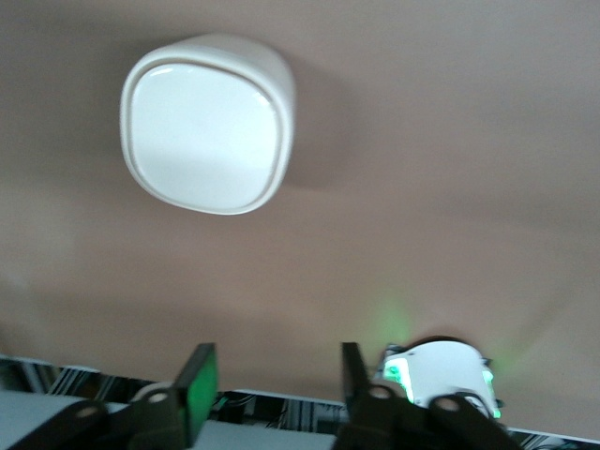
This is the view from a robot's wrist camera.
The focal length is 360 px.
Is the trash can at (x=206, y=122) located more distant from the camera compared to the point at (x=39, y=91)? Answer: nope
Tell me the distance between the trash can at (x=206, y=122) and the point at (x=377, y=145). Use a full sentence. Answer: The distance of the trash can at (x=206, y=122) from the point at (x=377, y=145) is about 0.218 m.
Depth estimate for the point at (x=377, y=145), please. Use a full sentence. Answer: The camera sees the point at (x=377, y=145) at a depth of 0.419 m.
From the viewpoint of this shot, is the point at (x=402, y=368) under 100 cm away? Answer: yep
